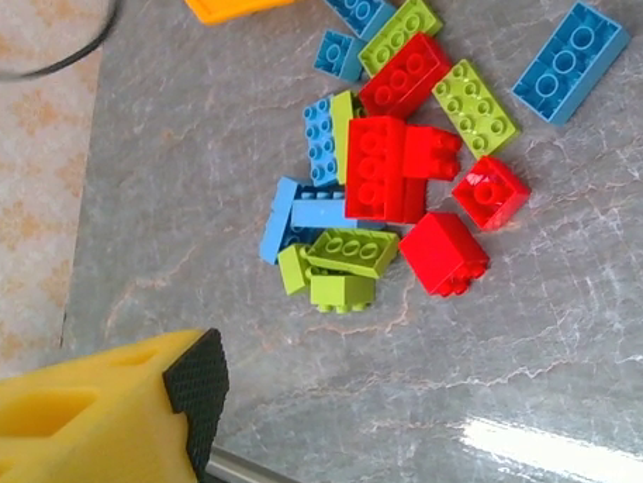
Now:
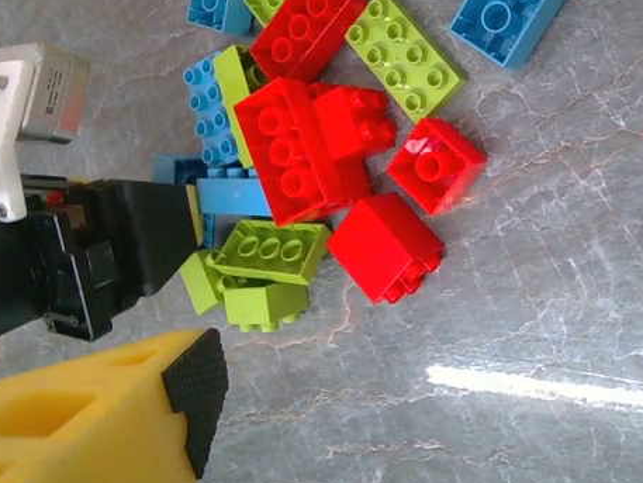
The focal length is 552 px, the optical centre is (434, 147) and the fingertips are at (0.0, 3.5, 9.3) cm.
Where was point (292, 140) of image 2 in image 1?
[380, 161]
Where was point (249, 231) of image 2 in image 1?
[336, 234]
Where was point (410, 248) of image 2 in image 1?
[462, 253]
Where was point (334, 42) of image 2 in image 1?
[423, 94]
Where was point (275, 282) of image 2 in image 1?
[352, 274]
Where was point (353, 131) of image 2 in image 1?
[428, 161]
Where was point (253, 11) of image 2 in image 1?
[364, 65]
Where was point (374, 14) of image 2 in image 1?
[457, 76]
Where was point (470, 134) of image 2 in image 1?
[519, 173]
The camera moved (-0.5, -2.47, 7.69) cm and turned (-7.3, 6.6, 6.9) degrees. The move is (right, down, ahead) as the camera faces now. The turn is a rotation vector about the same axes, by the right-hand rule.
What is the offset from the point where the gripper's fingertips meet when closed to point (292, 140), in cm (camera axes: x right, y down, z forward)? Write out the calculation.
Same point in image 1: (380, 161)
Lens distortion: small
With the camera's turn undone = (380, 161) rotated by (7.3, -6.6, -6.9) degrees = (312, 101)
Parallax in y = 101 - 140 = -39 px
Pixels from centre = 101 - 147 = -46 px
Depth = (focal length · move down - pixels from centre · move ahead) / parallax = (552 · (-2.47) - (-46) · 7.69) / (-39) = (-1363.44 - (-353.74)) / (-39) = -1009.7 / (-39) = 25.9 cm
Right of the camera = (x - centre x) · depth / focal length = (292 - 434) · 25.9 / 552 = -6.7 cm
Down from the camera = (y - centre y) · depth / focal length = (140 - 147) · 25.9 / 552 = -0.3 cm
Offset = (right, down, depth) - fingertips = (-6.7, -0.3, 25.9) - (0.0, 3.5, 9.3) = (-6.7, -3.8, 16.6) cm
Is that point where the fingertips would close? no
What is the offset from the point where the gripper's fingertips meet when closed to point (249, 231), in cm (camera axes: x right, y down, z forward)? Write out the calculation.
Same point in image 1: (336, 234)
Lens distortion: small
With the camera's turn undone = (336, 234) rotated by (7.3, -6.6, -6.9) degrees = (278, 180)
Parallax in y = 180 - 231 = -51 px
Pixels from centre = 180 - 147 = 33 px
Depth = (focal length · move down - pixels from centre · move ahead) / parallax = (552 · (-2.47) - 33 · 7.69) / (-51) = (-1363.44 - 253.77) / (-51) = -1617.21 / (-51) = 31.7 cm
Right of the camera = (x - centre x) · depth / focal length = (249 - 434) · 31.7 / 552 = -10.6 cm
Down from the camera = (y - centre y) · depth / focal length = (231 - 147) · 31.7 / 552 = 4.8 cm
Offset = (right, down, depth) - fingertips = (-10.6, 4.8, 31.7) - (0.0, 3.5, 9.3) = (-10.6, 1.3, 22.4) cm
Is that point where the fingertips would close? no
